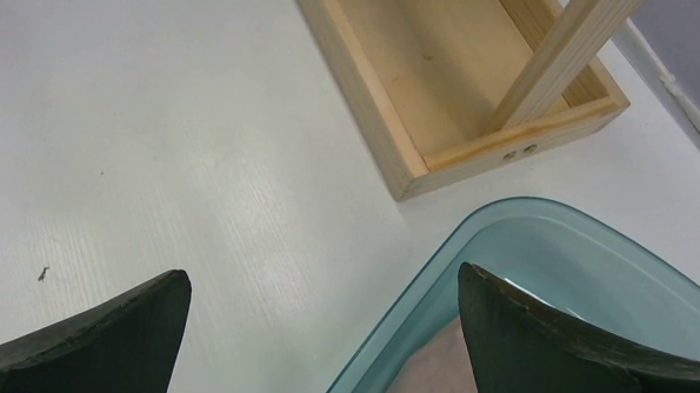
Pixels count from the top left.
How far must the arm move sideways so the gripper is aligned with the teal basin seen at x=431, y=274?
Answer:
right 0.07 metres
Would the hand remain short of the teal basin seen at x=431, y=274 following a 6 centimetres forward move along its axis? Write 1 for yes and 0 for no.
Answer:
1
